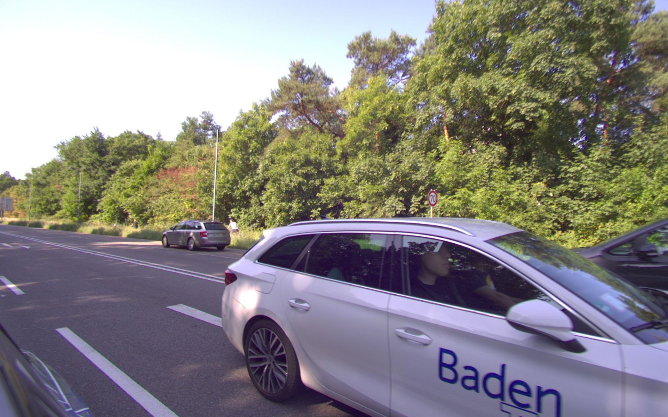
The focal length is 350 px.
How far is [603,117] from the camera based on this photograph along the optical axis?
20208 millimetres

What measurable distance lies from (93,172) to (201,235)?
156 ft

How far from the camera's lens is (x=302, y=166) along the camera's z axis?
25018 mm

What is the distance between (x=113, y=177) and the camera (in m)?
49.5

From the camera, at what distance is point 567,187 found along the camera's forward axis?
15.9m

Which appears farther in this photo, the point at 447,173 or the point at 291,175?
the point at 291,175

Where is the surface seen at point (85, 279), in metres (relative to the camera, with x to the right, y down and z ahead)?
(-5.69, 1.64, 8.10)

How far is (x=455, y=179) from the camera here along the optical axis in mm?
16390

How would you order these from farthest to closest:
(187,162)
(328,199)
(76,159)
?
1. (76,159)
2. (187,162)
3. (328,199)

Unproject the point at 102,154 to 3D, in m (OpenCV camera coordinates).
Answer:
(-35.74, -8.11, 54.80)

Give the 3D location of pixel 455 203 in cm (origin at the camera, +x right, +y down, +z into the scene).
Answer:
(596, -20, 1637)

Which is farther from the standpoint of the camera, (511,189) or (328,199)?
(328,199)

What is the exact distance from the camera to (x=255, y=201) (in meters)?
27.6

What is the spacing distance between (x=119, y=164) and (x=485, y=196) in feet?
191

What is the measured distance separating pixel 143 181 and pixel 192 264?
37.0 metres

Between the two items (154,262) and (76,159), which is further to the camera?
(76,159)

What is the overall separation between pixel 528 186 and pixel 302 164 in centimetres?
1417

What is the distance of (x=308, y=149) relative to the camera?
90.7 ft

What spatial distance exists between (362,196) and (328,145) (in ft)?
20.6

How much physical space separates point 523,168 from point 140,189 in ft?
125

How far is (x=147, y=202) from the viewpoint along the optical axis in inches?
1565

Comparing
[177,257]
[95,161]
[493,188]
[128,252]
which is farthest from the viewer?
[95,161]

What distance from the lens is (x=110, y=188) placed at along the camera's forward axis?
49.0 metres
